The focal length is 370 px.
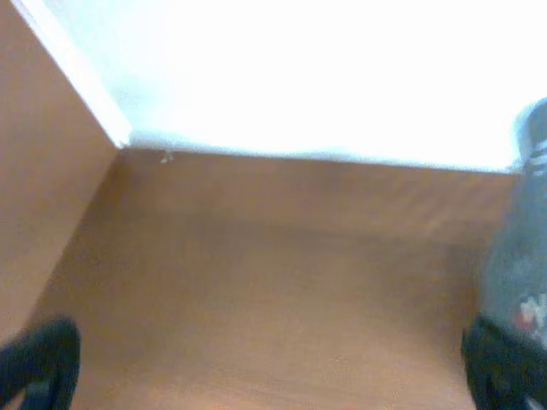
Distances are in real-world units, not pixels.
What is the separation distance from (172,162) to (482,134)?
56.1cm

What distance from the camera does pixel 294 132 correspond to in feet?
2.15

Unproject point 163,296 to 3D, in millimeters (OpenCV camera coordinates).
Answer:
(-172, 144, 587)

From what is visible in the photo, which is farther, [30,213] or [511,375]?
[30,213]

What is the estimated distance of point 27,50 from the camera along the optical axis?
0.56 meters

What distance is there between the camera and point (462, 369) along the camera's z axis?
0.47 m

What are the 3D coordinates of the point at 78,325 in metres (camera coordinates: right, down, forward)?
(-0.303, 0.187, 0.581)

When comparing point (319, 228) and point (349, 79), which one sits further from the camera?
point (319, 228)

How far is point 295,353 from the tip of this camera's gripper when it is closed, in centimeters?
44.9

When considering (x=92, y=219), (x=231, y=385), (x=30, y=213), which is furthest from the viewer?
(x=92, y=219)

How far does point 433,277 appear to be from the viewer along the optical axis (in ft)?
1.77

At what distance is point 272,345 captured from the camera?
520mm

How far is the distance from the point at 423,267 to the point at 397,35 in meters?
0.33

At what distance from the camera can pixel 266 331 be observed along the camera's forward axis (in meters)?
0.53

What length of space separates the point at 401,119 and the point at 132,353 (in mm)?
540

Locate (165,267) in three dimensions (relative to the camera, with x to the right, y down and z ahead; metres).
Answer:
(-0.177, 0.102, 0.615)

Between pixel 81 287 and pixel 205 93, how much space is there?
381 mm

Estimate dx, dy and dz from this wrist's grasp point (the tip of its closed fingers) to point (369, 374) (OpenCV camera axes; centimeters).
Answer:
(12.5, 18.9, 38.5)

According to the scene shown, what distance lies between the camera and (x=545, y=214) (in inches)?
10.76

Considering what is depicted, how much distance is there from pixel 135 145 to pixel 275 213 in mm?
354

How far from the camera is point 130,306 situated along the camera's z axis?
58.5cm

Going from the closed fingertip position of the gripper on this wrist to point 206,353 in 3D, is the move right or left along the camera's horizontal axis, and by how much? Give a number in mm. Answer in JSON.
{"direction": "left", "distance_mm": 96}

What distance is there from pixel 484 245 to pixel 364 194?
204 millimetres

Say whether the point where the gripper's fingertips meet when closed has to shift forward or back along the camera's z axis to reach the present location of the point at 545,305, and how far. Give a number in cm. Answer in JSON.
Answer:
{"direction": "forward", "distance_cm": 15.0}

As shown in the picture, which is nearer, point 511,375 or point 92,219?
point 511,375

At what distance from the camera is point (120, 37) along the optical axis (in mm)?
567

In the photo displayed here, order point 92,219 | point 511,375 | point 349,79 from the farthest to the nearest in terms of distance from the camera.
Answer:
point 92,219, point 349,79, point 511,375
